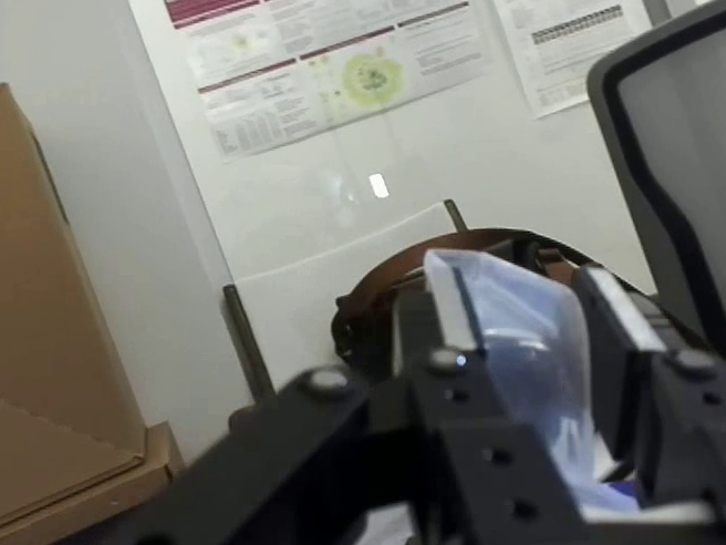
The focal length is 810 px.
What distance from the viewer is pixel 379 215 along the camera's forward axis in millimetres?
2694

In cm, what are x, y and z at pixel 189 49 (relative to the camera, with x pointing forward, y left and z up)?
(260.4, 56.2, 72.5)

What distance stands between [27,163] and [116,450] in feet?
1.30

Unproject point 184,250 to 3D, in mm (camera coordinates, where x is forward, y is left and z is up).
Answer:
(1297, 285, 35)

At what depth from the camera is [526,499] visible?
9.2 cm

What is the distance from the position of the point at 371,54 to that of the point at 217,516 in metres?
2.72

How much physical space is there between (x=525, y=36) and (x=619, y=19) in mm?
367

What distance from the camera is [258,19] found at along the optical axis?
8.664 ft

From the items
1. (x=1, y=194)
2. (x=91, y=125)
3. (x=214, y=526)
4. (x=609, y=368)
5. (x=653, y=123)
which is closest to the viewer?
(x=214, y=526)

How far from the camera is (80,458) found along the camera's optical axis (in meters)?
1.07

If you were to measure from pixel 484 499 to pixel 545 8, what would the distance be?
9.717ft

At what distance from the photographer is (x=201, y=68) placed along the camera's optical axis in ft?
8.56

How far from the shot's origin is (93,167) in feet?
4.17

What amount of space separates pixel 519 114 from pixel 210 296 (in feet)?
5.87

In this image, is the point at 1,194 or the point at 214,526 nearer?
the point at 214,526

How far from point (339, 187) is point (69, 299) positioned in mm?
1655

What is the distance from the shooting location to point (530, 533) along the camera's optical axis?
86 mm

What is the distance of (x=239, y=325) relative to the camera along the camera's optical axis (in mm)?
1328

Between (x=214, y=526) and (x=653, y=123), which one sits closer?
(x=214, y=526)

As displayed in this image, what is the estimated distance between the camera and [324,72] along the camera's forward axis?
8.770ft

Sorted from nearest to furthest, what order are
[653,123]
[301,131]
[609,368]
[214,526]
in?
[214,526], [609,368], [653,123], [301,131]

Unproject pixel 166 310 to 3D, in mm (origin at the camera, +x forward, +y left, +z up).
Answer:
(1287, 310, -59)

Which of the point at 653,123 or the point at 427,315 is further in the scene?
the point at 653,123
